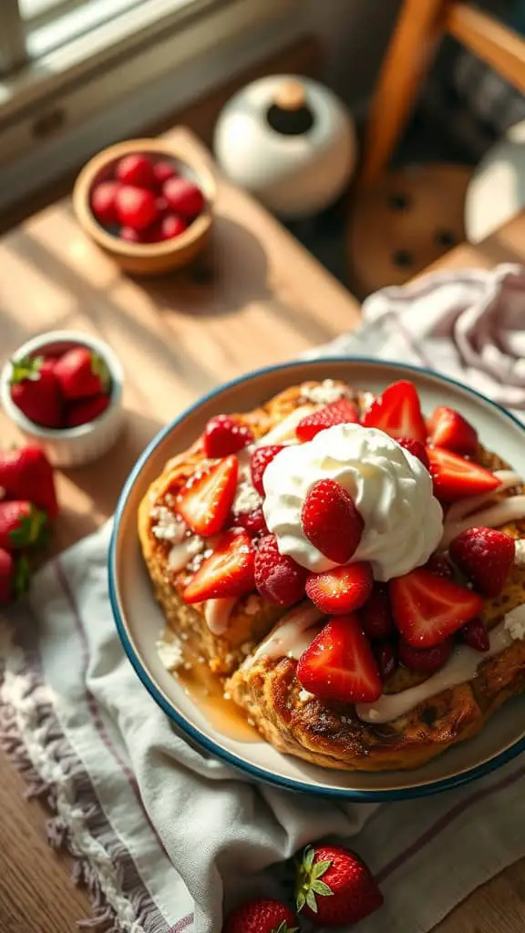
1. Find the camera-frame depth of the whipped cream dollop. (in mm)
775
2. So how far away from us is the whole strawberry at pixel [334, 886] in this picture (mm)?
786
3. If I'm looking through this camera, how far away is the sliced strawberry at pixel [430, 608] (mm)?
778
